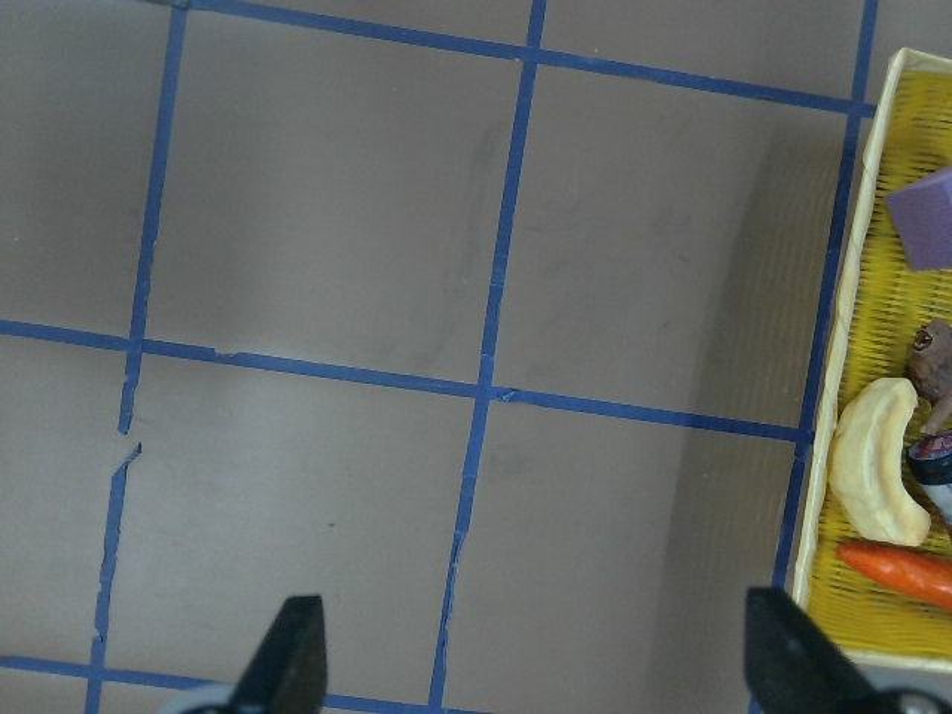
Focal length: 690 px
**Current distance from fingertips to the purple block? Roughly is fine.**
About 0.43 m

